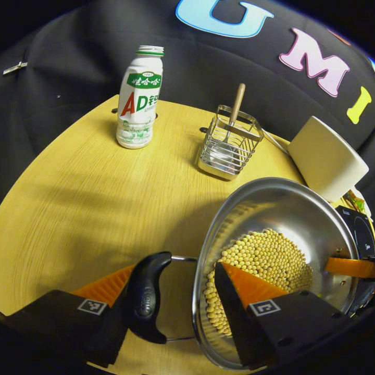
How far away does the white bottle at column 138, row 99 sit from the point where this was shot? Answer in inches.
It's roughly 7.5 in from the lens.
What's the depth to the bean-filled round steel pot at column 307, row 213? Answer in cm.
20.7 cm from the camera.
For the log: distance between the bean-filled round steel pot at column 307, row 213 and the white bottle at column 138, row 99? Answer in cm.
My estimate is 30.8 cm.
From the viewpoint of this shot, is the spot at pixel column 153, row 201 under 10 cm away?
Nope
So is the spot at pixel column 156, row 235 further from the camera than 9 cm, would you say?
Yep
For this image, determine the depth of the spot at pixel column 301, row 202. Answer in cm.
I'd say 20.4 cm.
